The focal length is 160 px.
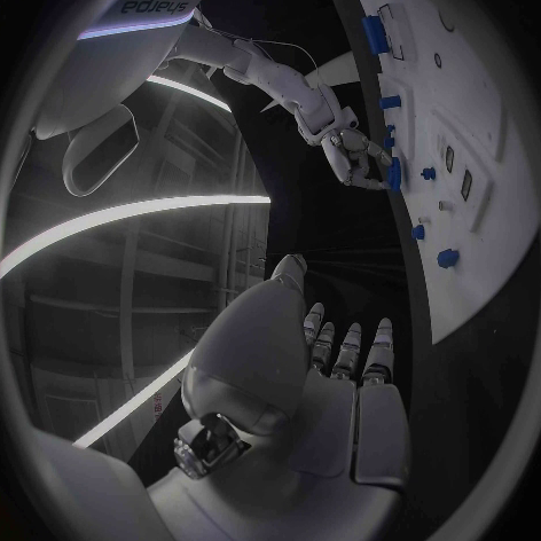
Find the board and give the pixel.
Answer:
(478,225)

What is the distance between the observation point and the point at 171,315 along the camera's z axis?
2107 mm

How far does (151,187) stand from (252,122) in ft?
5.321

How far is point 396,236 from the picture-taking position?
0.835m

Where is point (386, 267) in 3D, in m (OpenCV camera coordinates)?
(0.711, -0.016, 0.807)

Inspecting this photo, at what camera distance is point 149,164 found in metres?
1.610

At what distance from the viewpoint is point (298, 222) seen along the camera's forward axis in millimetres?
1387

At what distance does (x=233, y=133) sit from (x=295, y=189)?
2.108 metres

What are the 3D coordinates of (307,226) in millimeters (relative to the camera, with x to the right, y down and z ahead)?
(320, -306, 1316)

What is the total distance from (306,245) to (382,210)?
0.636m

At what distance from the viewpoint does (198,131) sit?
87.55 inches

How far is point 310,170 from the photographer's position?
49.12 inches

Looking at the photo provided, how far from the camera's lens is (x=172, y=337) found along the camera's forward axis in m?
2.108

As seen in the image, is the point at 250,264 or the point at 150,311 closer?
the point at 150,311

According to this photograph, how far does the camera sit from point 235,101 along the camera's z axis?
3.458 ft

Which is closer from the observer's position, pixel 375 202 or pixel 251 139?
pixel 375 202

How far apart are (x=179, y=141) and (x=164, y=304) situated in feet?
6.798

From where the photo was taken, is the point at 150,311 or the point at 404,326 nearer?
the point at 404,326
